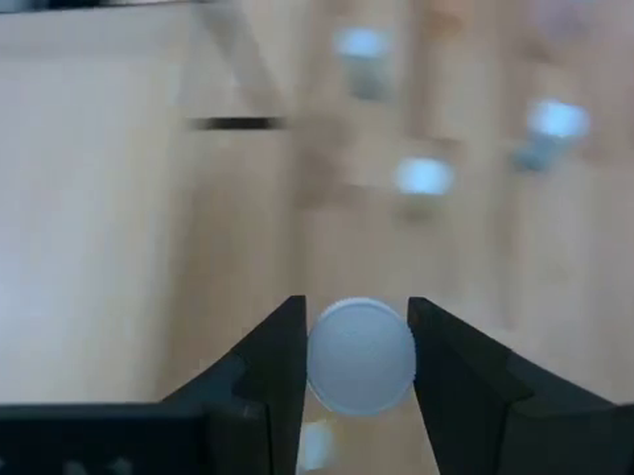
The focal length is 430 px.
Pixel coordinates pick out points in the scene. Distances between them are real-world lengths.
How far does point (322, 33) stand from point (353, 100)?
80 mm

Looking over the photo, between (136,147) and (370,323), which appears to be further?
(136,147)

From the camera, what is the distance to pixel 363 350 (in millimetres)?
98

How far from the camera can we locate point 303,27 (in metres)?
0.41

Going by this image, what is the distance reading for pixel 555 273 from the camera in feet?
1.04

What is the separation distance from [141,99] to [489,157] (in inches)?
10.38

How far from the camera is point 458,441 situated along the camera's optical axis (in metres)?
0.07

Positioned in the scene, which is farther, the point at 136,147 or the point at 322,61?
the point at 322,61

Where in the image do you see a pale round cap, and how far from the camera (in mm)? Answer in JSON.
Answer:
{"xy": [358, 356], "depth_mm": 98}

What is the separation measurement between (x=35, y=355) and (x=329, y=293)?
201mm

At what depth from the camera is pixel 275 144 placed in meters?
0.39

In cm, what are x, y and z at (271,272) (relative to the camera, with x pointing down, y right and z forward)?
(2.9, -3.8, 35.7)

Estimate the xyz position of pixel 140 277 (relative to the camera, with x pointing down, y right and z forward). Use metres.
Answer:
(0.020, -0.089, 0.216)

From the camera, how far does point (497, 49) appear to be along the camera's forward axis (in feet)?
1.22

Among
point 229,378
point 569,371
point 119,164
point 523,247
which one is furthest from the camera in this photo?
point 523,247

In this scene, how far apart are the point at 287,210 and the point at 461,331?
0.29 metres

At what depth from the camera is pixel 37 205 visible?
0.24 m

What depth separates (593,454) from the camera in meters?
0.04
